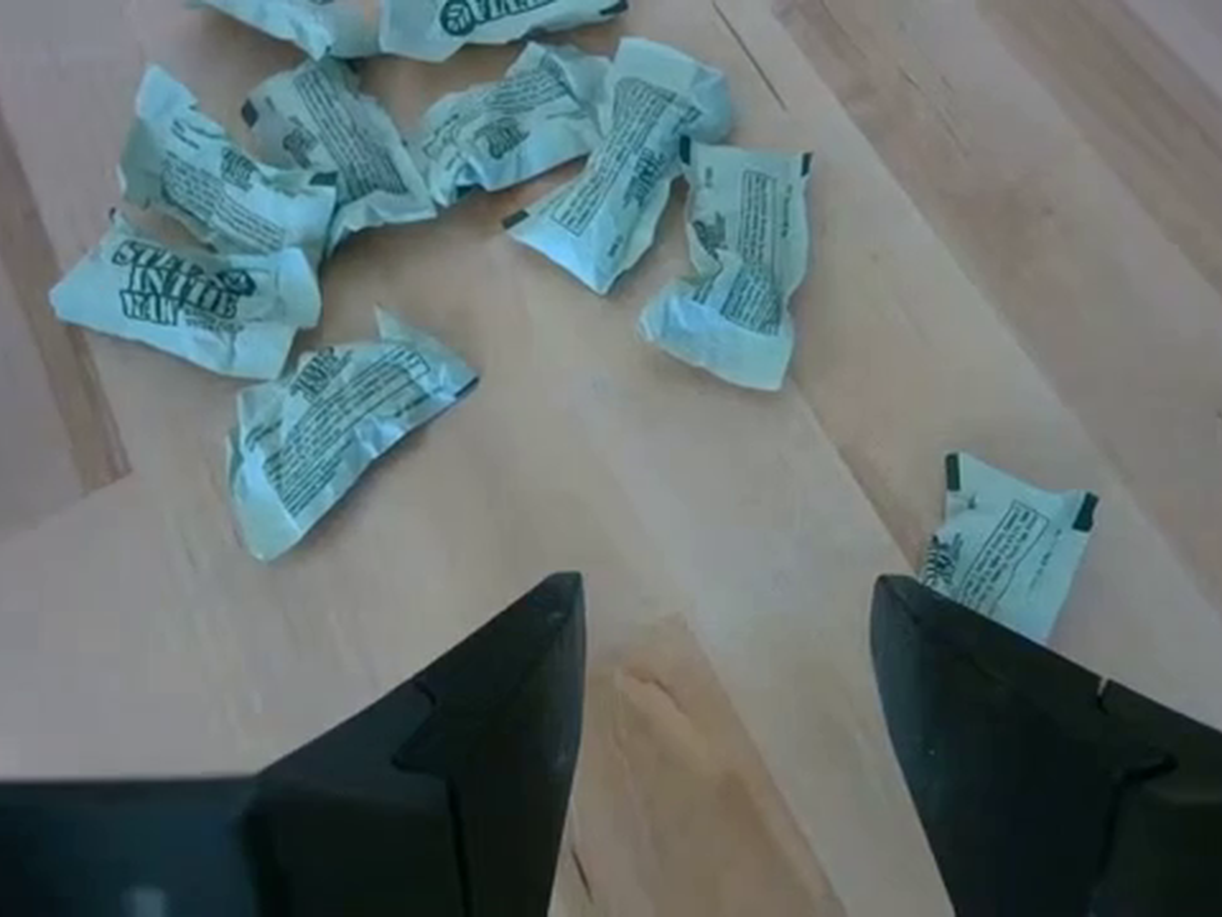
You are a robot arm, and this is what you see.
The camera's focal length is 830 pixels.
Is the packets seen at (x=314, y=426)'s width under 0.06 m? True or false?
true

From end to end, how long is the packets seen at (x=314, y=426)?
approximately 0.050 m

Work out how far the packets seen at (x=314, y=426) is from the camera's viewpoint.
approximately 0.163 m

